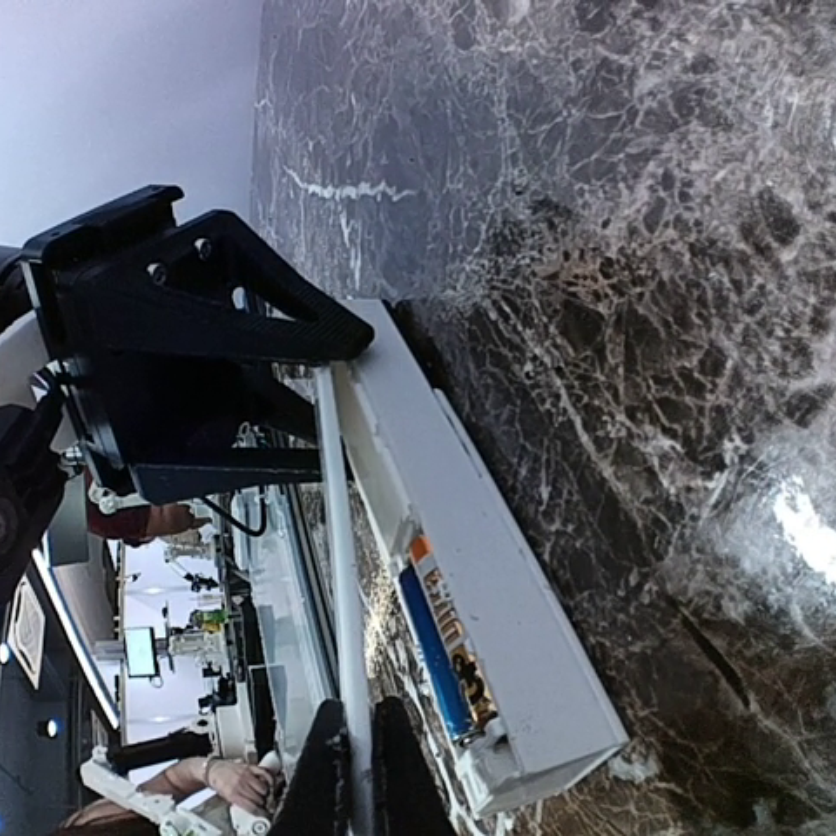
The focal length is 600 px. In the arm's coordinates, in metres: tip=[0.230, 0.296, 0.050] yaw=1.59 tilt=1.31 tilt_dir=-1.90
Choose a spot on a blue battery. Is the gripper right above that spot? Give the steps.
Blue battery: pixel (450, 697)
Where the gripper would land: (439, 707)
Offset right in the image: about 0.002 m
Offset up in the image: about 0.004 m
Image right, in the arm's axes = (cos(yaw), sin(yaw)) = (cos(1.59), sin(1.59)) = (-0.019, 1.000)
Image up, in the arm's axes = (-sin(yaw), cos(yaw)) = (-1.000, -0.019)
Move = offset right * image right + offset up * image up = 0.002 * (-0.019, 1.000) + 0.004 * (-1.000, -0.019) = (-0.004, 0.002) m
New position = tip + move = (0.230, 0.296) + (-0.004, 0.002) = (0.226, 0.298) m
Length of the move = sqrt((-0.004)^2 + 0.002^2) = 0.004 m
Lined up (within 0.02 m)? 0.004 < 0.02, so yes
